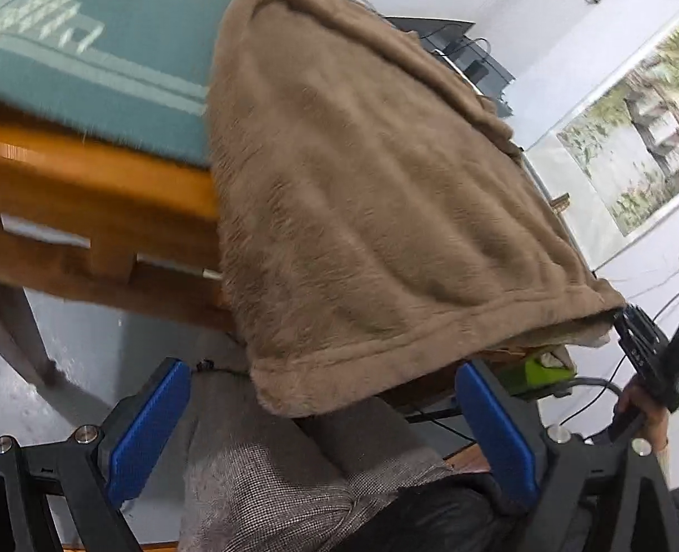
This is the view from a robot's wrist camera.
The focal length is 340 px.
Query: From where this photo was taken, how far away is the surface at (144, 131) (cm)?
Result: Estimated at 9.7 centimeters.
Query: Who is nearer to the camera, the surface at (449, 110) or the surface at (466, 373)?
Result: I'd say the surface at (466, 373).
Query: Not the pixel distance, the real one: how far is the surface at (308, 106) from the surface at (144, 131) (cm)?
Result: ~8.2 centimeters
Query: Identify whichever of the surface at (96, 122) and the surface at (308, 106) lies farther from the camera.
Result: The surface at (308, 106) is further.
